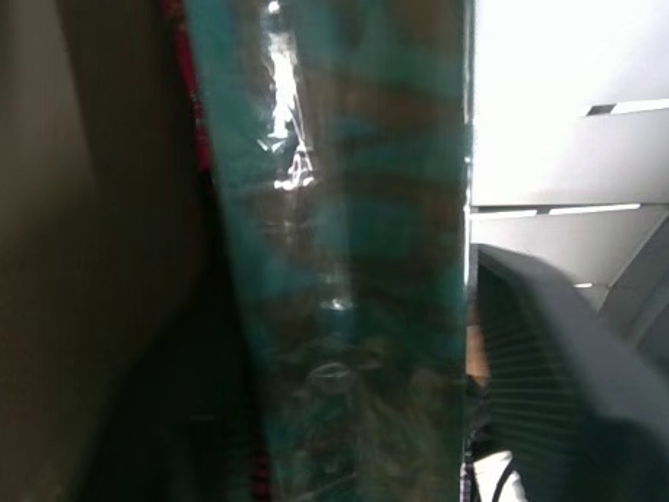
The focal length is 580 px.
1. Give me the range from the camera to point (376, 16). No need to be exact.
6 cm
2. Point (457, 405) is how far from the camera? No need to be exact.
8 cm
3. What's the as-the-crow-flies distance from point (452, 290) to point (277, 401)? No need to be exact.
3 cm
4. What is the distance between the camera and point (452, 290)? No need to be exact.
7 cm
